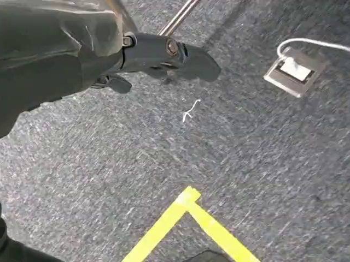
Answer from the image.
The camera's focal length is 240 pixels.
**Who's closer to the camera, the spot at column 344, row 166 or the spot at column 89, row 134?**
The spot at column 344, row 166.

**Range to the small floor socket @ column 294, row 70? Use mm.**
Close to 337 mm.

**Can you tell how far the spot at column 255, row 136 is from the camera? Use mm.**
It's about 337 mm away.

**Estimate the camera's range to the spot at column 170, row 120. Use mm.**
Approximately 368 mm.

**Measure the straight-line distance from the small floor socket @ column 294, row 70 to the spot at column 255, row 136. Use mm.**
It's about 109 mm.

